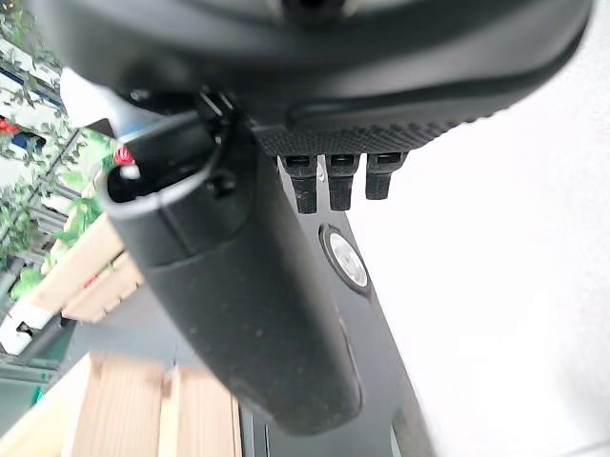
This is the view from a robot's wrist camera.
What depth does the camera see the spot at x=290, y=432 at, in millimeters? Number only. 98
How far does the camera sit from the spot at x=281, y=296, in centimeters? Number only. 7.2
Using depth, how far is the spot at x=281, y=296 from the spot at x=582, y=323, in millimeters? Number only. 598
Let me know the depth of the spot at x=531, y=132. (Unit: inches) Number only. 24.5
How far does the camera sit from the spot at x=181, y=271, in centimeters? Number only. 6.2
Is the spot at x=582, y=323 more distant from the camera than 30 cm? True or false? true
